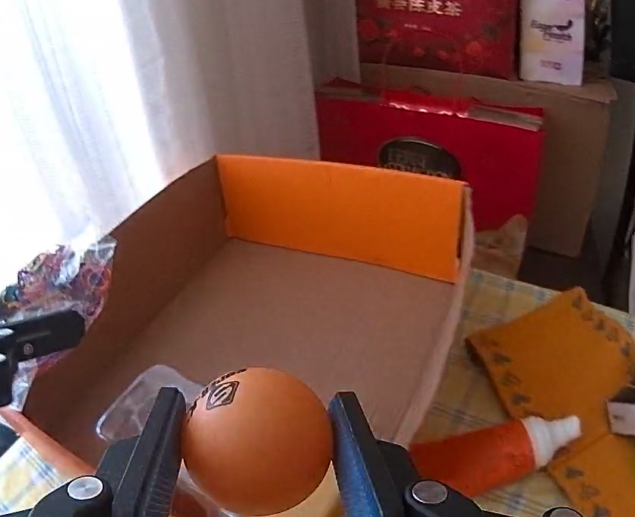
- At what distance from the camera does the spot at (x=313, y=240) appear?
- around 17.1 in
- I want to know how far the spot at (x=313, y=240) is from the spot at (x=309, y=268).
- around 1.1 in
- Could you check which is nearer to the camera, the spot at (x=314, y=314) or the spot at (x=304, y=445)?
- the spot at (x=304, y=445)
